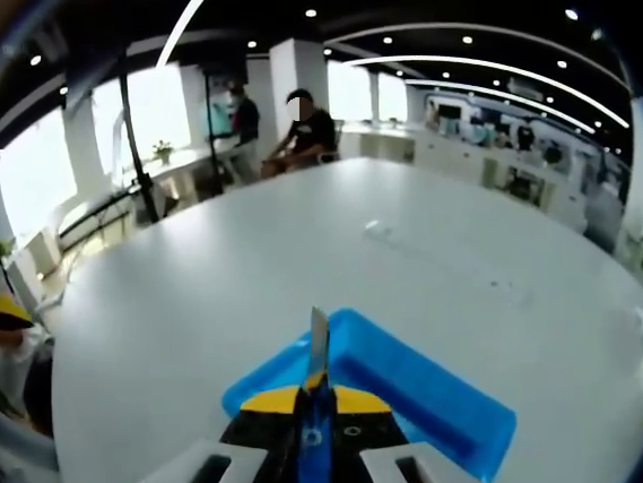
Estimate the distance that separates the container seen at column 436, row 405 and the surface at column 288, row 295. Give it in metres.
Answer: ~0.206 m
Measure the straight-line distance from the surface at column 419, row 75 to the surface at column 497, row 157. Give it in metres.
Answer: Estimated: 3.623 m.
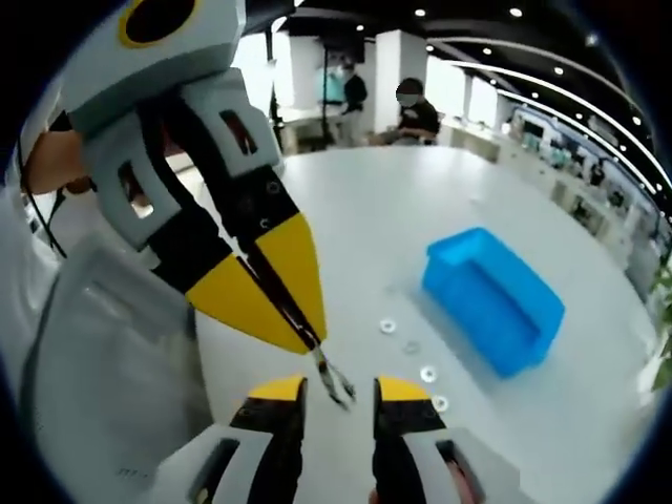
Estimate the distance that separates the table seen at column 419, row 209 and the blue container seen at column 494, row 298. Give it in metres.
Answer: ~0.219 m
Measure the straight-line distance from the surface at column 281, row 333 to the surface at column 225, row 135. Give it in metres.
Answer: Estimated: 0.072 m.
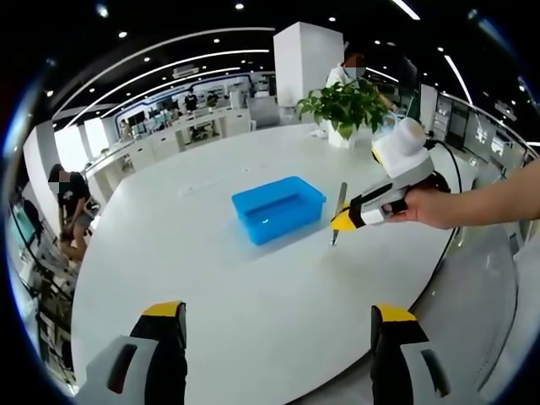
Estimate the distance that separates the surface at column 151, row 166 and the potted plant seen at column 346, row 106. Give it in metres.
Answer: ~1.027 m
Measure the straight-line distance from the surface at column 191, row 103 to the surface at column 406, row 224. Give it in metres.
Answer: Estimated: 5.178 m.
